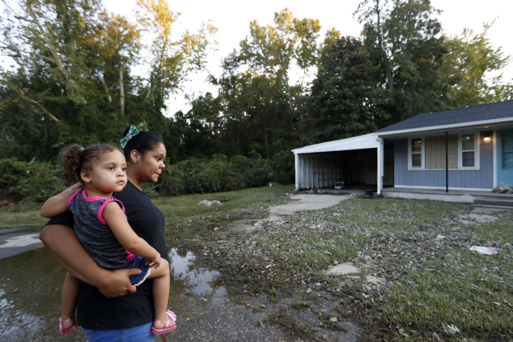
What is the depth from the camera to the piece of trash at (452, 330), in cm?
242.6
